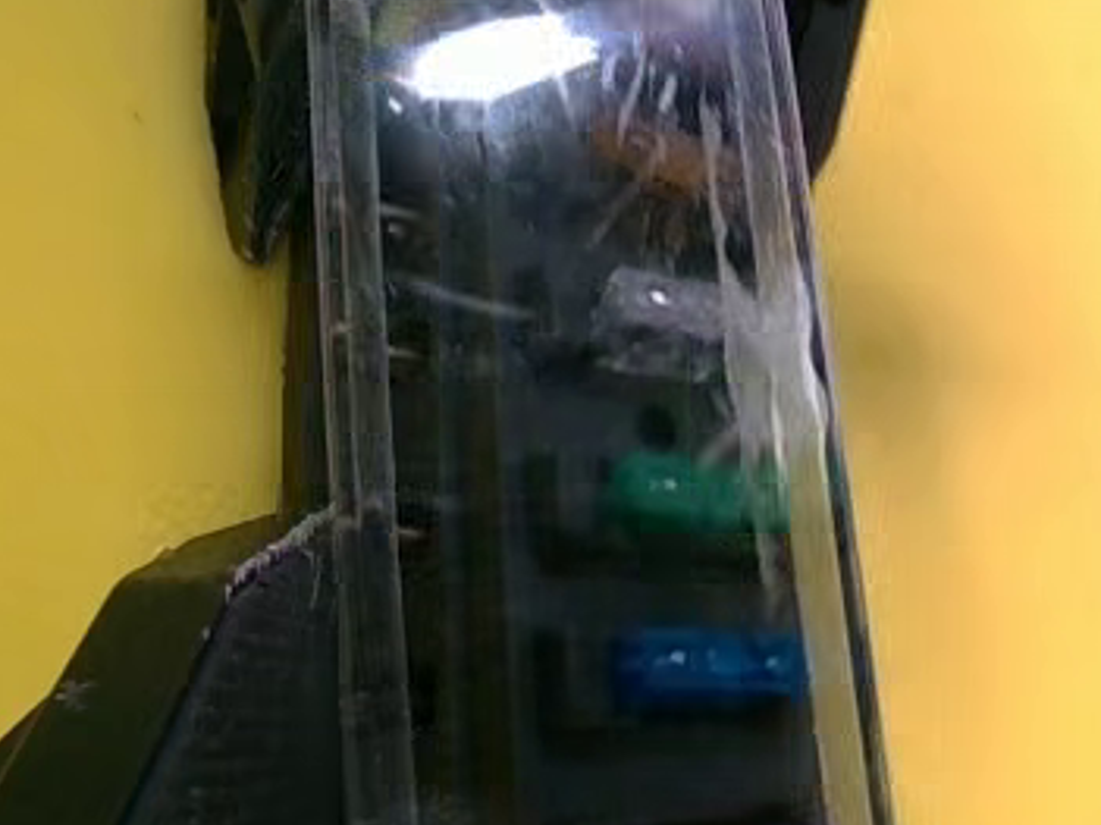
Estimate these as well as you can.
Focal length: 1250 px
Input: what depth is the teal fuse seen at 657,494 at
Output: 112mm
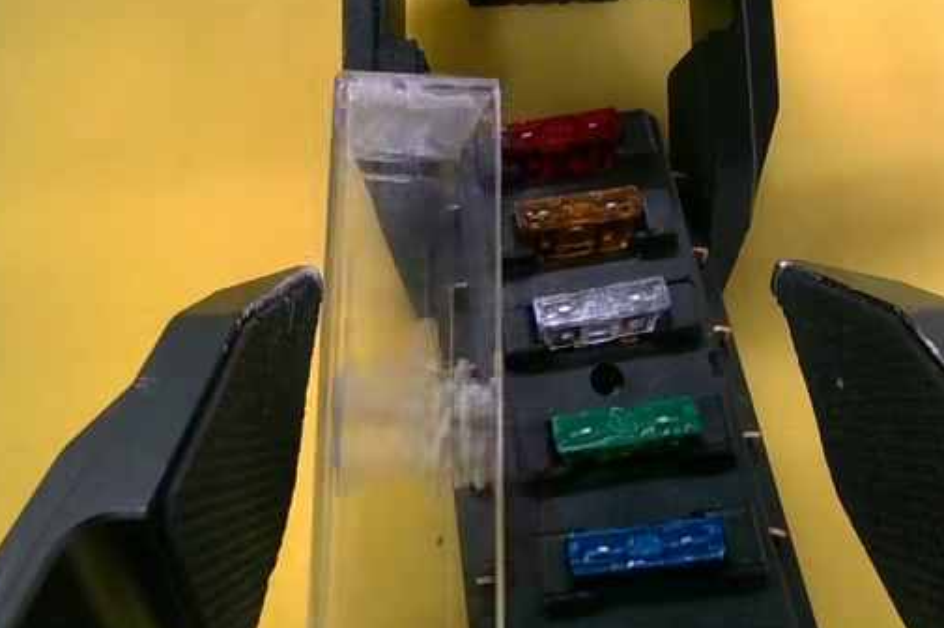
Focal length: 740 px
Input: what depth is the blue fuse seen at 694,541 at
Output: 95mm
